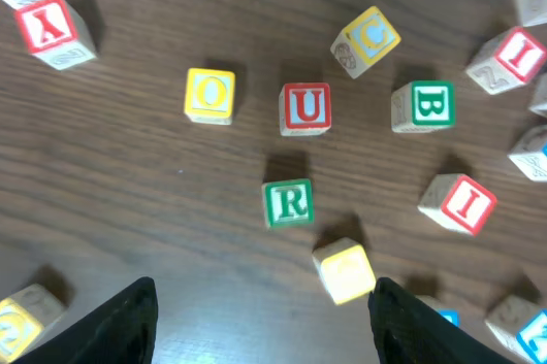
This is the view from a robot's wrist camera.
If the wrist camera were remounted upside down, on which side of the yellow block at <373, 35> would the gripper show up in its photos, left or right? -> Right
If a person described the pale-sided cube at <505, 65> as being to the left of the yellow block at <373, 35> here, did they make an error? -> Yes
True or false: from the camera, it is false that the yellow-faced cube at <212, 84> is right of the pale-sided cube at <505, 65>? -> True
